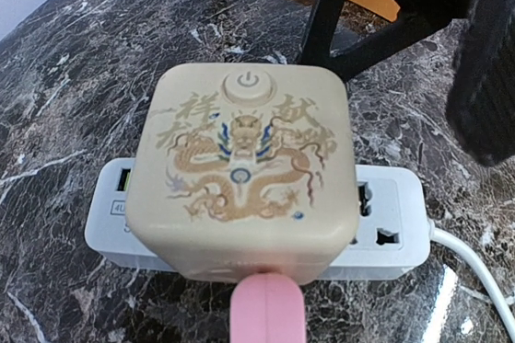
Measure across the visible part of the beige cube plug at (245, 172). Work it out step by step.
True span ≈ 5.3 cm
Opposite edges: (134, 169), (355, 176)
Apparent span = √((355 - 134)² + (176 - 169)²) = 221 px
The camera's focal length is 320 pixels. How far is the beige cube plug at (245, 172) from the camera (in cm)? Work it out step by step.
Distance from the camera = focal length · true span / apparent span = 320 · 5.3 / 221 = 7.7 cm
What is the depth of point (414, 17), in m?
0.11
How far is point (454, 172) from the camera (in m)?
0.18
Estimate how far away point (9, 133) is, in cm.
19.6
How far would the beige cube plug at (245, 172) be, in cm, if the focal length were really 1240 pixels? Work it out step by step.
Distance from the camera = focal length · true span / apparent span = 1240 · 5.3 / 221 = 29.7 cm
